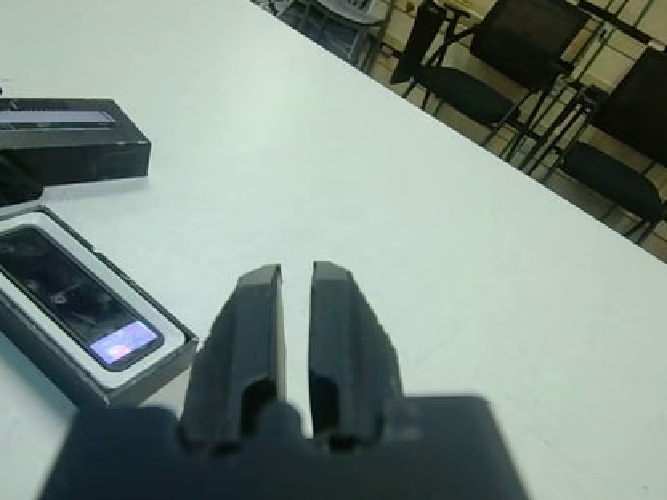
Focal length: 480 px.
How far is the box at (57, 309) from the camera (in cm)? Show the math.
True size: about 5.2 cm
Opposite edges: (19, 349), (107, 260)
Apparent size = sqrt((107 - 19)^2 + (349 - 260)^2) = 125 px
Distance = focal length * true size / apparent size = 480 * 5.2 / 125 = 20.0 cm
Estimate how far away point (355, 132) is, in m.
0.492
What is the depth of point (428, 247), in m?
0.374
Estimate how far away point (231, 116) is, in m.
0.418
